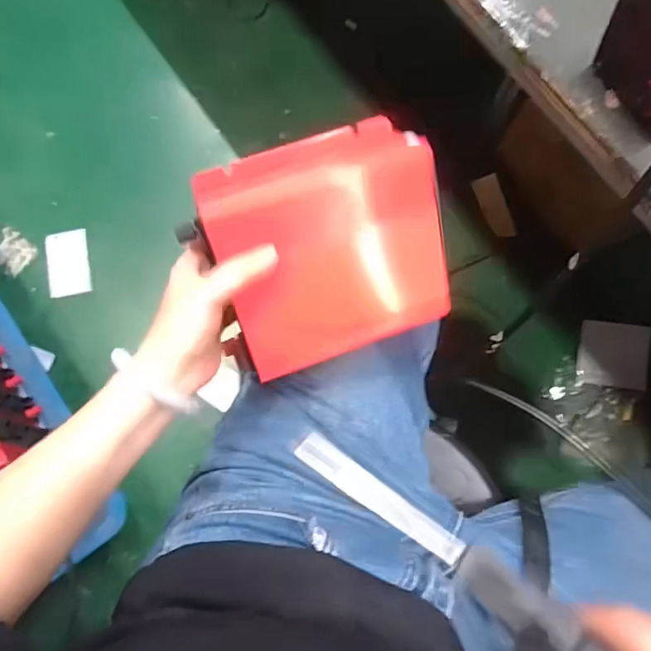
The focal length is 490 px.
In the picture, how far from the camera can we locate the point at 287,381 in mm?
452

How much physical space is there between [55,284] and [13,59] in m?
0.49

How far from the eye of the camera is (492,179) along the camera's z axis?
41.38 inches

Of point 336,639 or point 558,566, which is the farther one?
point 558,566

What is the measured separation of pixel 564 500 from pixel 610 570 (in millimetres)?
81

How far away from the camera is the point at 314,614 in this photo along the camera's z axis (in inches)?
11.45

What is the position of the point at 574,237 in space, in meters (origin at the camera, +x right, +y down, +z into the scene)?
(0.498, -0.176, 0.982)

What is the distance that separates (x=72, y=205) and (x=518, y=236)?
96.4cm

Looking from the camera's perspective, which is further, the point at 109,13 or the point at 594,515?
the point at 109,13

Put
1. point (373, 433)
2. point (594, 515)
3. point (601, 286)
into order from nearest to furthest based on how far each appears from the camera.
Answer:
point (373, 433) < point (594, 515) < point (601, 286)

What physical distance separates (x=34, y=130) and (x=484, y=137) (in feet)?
3.16

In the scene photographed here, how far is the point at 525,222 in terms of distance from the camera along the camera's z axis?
1.04m

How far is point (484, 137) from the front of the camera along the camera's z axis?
1.05 meters

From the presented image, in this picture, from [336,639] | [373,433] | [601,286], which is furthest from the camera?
[601,286]

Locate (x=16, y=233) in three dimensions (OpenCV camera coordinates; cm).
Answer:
(-69.9, -20.9, 111.3)

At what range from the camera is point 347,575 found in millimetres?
331

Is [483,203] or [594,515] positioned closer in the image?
[594,515]

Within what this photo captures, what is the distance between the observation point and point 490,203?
3.481ft

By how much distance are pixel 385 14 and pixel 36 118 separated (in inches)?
31.58

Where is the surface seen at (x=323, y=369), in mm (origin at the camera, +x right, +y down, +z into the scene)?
(-2, 41, 450)

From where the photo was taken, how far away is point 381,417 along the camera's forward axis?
1.499 ft

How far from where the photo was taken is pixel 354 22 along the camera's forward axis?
1.14 metres

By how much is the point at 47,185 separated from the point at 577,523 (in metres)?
1.15
